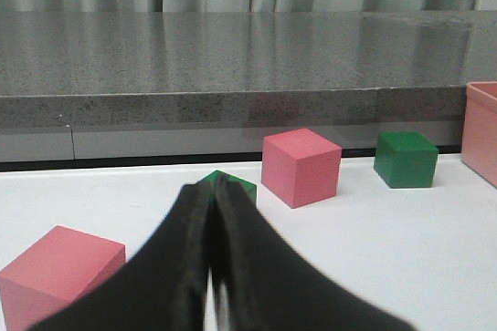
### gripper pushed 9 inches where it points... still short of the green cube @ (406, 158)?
Yes

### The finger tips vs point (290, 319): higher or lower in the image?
Higher

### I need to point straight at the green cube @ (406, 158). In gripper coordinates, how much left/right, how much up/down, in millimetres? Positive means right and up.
(216, -148)

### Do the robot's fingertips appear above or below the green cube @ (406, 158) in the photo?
Below

